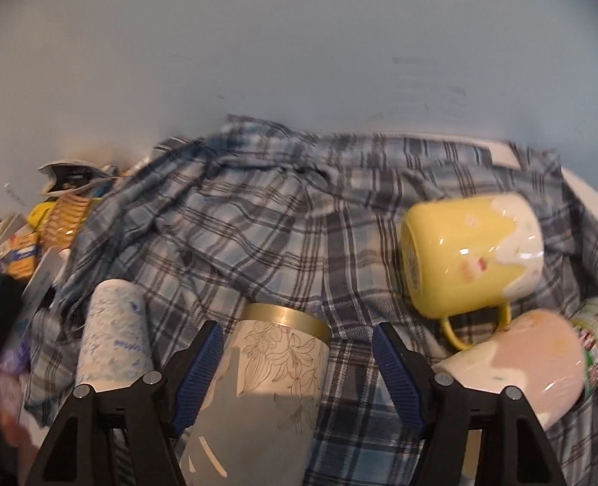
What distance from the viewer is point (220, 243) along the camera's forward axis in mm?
267

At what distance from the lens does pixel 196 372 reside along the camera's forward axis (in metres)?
0.080

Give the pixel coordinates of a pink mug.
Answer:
(523, 365)

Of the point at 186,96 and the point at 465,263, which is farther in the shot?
the point at 186,96

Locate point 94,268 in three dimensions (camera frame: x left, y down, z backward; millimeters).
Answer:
(264, 29, -266)

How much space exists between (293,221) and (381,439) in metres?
0.224

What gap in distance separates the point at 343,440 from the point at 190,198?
12.51 inches

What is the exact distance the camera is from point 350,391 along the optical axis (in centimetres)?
17.4

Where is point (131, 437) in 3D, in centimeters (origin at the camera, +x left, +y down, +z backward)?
(4.3, 4.9, -4.4)

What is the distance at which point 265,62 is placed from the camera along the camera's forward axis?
28.6cm

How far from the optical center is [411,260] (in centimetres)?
16.8

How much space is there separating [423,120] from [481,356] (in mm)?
322

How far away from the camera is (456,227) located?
14.1 centimetres

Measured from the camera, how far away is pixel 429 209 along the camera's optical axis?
0.159 meters

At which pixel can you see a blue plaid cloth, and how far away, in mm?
[253, 236], 280 mm

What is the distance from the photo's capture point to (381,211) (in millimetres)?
252

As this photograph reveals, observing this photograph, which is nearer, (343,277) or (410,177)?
(343,277)

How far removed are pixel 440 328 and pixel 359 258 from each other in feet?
0.317

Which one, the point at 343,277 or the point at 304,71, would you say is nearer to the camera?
the point at 343,277

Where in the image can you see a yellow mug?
(468, 253)
